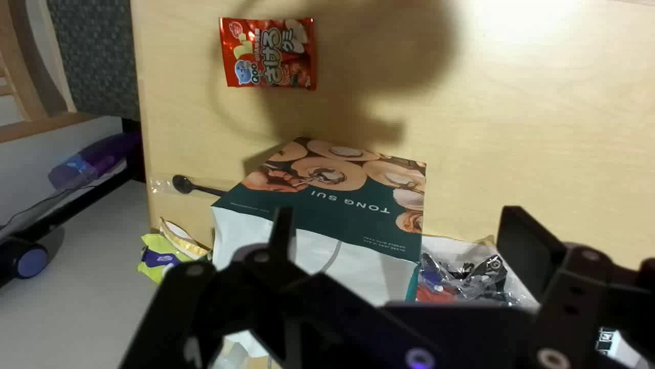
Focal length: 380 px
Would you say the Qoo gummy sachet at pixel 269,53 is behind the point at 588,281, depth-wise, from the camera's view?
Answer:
yes
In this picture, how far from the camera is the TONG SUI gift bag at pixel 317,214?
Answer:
Maybe 39.1 cm.
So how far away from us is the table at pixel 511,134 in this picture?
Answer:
Close to 53.2 cm.
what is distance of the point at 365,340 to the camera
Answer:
Its depth is about 7.4 cm.
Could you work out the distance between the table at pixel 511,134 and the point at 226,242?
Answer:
It's about 41.3 cm.
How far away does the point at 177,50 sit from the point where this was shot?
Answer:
It's 61.0 cm away.
